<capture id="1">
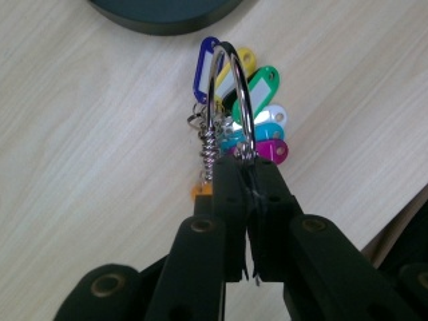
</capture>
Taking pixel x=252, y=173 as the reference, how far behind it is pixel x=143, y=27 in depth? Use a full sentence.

The additional distance from the camera to pixel x=143, y=27, beyond pixel x=252, y=173, is 8.4 cm.

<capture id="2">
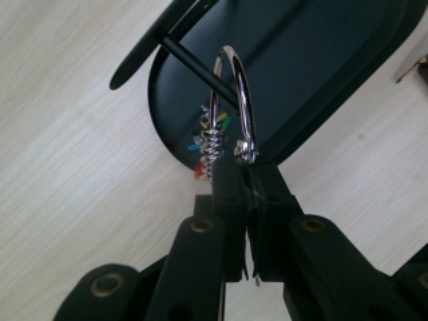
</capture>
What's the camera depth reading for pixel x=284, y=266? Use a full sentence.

Looking through the camera, pixel x=284, y=266 is about 8.2 cm away.

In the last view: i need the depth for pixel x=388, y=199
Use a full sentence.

The photo places pixel x=388, y=199 at a depth of 31.7 cm.

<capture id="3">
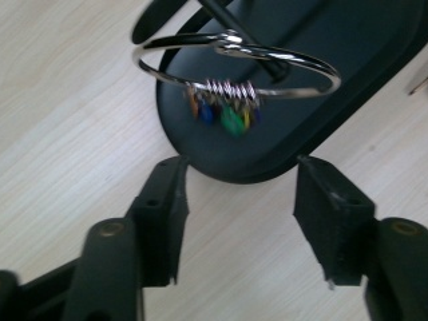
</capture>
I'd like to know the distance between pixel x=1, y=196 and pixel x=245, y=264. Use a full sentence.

The direct distance between pixel x=1, y=196 and pixel x=245, y=264 works out to 23.6 cm.

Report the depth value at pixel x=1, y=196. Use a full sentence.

The distance from the camera to pixel x=1, y=196 is 25.9 cm.

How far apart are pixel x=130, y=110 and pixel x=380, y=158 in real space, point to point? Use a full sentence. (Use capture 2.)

A straight line from pixel x=130, y=110 to pixel x=380, y=158 would be 26.3 cm long.

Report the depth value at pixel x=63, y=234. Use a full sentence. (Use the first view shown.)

The range from the camera to pixel x=63, y=234 is 22.4 cm.

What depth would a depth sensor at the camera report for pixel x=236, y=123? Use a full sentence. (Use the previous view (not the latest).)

Pixel x=236, y=123 appears at a camera distance of 28.8 cm.

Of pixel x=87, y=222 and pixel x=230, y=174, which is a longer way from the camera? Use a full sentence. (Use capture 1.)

Between pixel x=230, y=174 and pixel x=87, y=222, the one that lies farther from the camera is pixel x=87, y=222.

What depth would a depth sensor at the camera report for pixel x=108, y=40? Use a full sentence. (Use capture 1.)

The camera's distance to pixel x=108, y=40 comes out to 20.5 cm.

